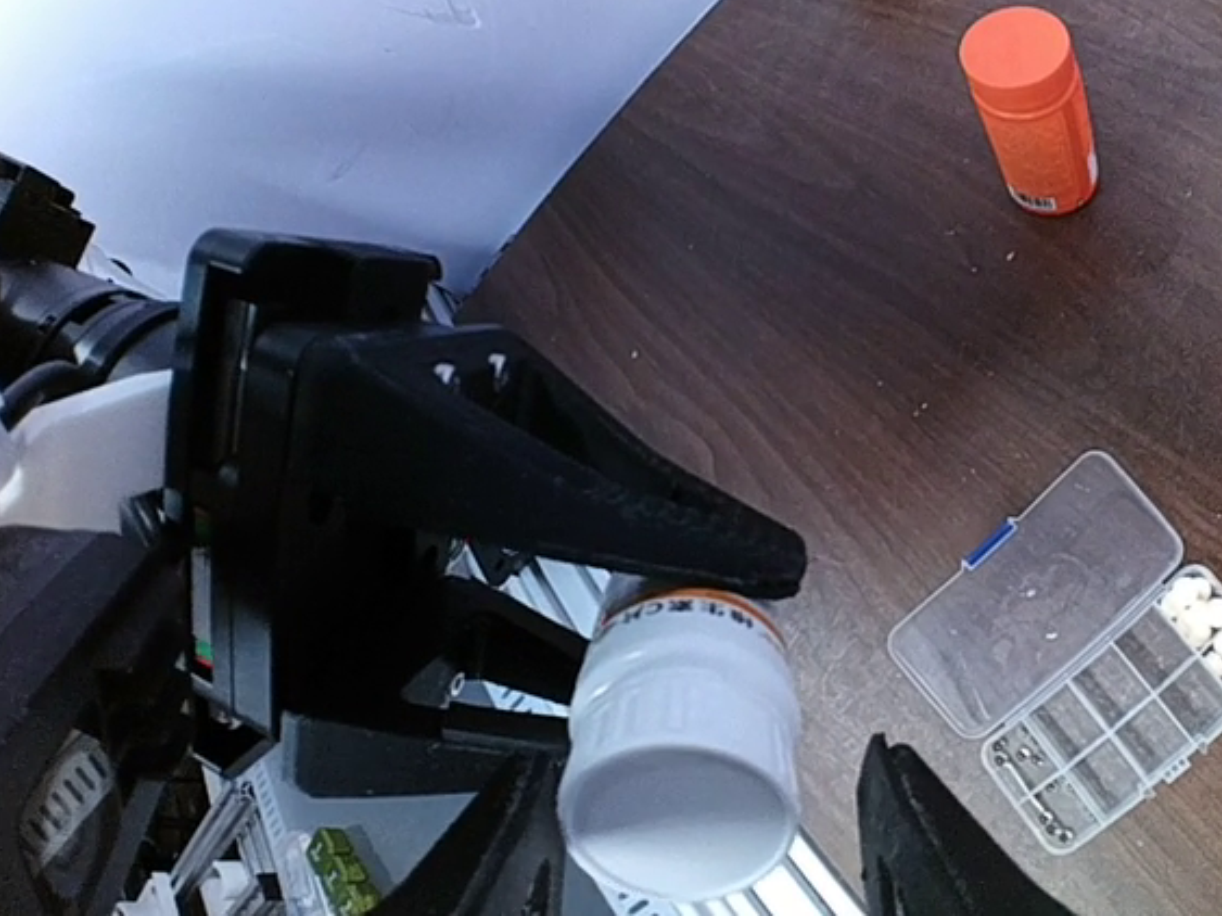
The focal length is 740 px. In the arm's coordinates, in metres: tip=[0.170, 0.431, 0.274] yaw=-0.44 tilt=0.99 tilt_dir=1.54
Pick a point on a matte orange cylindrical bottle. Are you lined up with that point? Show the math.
Matte orange cylindrical bottle: at (1032, 109)
Going straight down, the gripper lands at: (710, 783)
Offset right in the image ≈ 0.073 m
Offset up in the image ≈ 0.241 m
Image right, in the arm's axes = (cos(yaw), sin(yaw)) = (cos(-0.44), sin(-0.44)) = (0.905, -0.426)
Image up, in the arm's axes = (-sin(yaw), cos(yaw)) = (0.426, 0.905)
Move = offset right × image right + offset up × image up = 0.073 × (0.905, -0.426) + 0.241 × (0.426, 0.905) = (0.169, 0.187) m
Goal = tip + move = (0.170, 0.431) + (0.169, 0.187) = (0.339, 0.618) m
Distance to move = √(0.169² + 0.187²) = 0.252 m
Lined up (within 0.02 m)? 0.252 ≥ 0.02, so no
